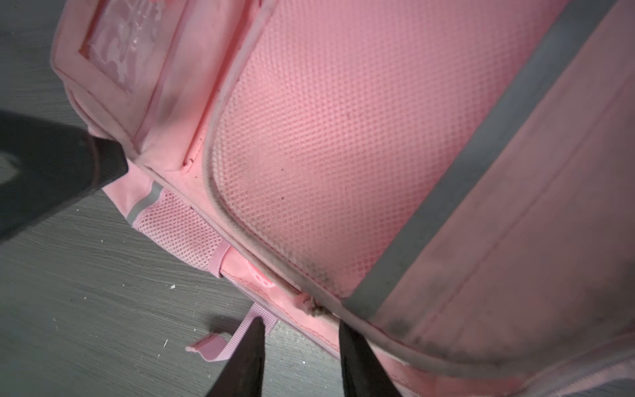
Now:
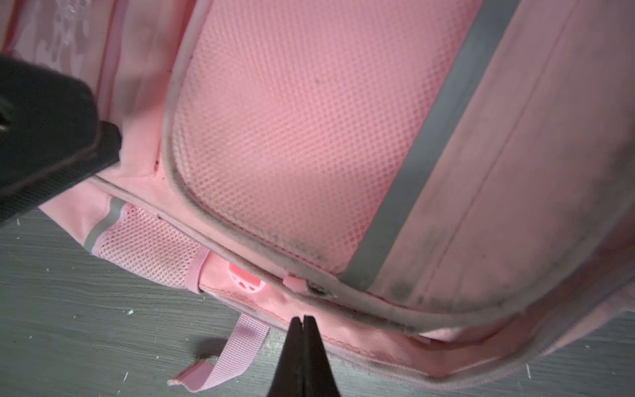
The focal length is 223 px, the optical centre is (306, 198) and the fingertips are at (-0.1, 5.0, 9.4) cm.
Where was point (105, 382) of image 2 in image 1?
[147, 345]
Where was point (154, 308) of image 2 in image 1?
[194, 286]
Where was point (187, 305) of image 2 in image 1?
[225, 286]
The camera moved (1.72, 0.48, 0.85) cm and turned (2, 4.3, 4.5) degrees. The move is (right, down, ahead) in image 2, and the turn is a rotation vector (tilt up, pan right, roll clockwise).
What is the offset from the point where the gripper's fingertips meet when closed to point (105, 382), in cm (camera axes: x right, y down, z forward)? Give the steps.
Same point in image 1: (147, 345)
Lens distortion: small
With the camera's turn undone = (147, 345) rotated by (-2, -4.3, -4.5) degrees = (129, 379)
Parallax in x = 129 - 105 = 24 px
Pixels from centre = 129 - 306 = -177 px
Depth = (focal length * move right - pixels from centre * move ahead) / parallax = (223 * 1.72 - (-177) * 0.85) / 24 = (383.56 - (-150.45)) / 24 = 534.01 / 24 = 22.3 cm
Right of the camera ~ -20.2 cm
Down from the camera ~ 17.3 cm
Offset = (right, down, depth) - fingertips = (-20.2, 17.3, 22.3) - (-0.1, 5.0, 9.4) = (-20.1, 12.3, 12.9) cm
Is that point where the fingertips would close? no
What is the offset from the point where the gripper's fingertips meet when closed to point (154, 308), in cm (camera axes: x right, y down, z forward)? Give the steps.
Same point in image 1: (194, 286)
Lens distortion: small
With the camera's turn undone = (194, 286) rotated by (-2, -4.3, -4.5) degrees = (178, 309)
Parallax in x = 178 - 154 = 24 px
Pixels from centre = 178 - 306 = -128 px
Depth = (focal length * move right - pixels from centre * move ahead) / parallax = (223 * 1.72 - (-128) * 0.85) / 24 = (383.56 - (-108.8)) / 24 = 492.36 / 24 = 20.5 cm
Right of the camera ~ -14.0 cm
Down from the camera ~ 9.4 cm
Offset = (right, down, depth) - fingertips = (-14.0, 9.4, 20.5) - (-0.1, 5.0, 9.4) = (-13.9, 4.4, 11.1) cm
Is that point where the fingertips would close? no
